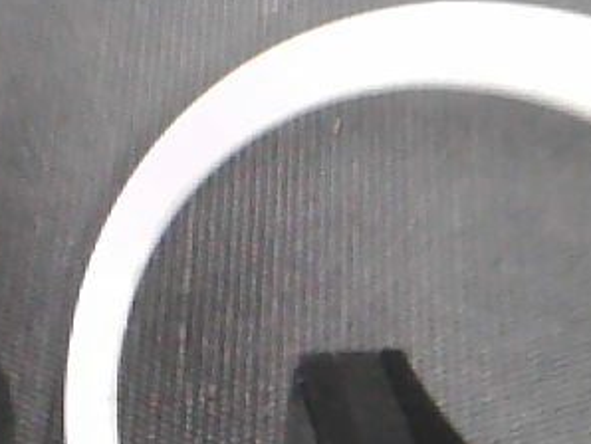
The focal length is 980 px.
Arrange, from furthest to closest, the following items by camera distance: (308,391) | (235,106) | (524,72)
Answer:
(524,72), (235,106), (308,391)

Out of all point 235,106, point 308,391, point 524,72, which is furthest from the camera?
point 524,72

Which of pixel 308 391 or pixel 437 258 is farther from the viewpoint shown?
pixel 437 258

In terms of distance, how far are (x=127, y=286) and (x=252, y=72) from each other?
0.053 metres

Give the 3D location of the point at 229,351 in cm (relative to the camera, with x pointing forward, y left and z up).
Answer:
(21.5, 1.4, -2.8)

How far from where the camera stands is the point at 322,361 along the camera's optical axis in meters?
0.109

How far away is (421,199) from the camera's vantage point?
23.0 cm

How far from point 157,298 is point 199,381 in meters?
0.020

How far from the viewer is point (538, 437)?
0.217 meters

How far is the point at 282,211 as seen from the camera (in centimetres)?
22.6

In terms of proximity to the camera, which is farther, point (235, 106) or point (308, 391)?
point (235, 106)

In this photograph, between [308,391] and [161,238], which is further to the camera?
[161,238]

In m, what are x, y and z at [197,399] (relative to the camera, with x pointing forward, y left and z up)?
(0.211, 0.021, -0.037)

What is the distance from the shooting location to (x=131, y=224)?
0.205 m

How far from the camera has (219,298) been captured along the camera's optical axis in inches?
8.60

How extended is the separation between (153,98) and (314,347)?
69 mm

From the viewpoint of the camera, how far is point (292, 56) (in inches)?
8.47

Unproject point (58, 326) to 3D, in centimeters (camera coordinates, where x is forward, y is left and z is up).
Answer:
(21.3, 5.1, -2.3)

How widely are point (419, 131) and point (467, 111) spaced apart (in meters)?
0.012

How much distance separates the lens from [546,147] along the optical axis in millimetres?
237

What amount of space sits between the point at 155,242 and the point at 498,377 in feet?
0.252

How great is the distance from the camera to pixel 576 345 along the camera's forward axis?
0.224 m

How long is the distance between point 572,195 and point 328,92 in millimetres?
59
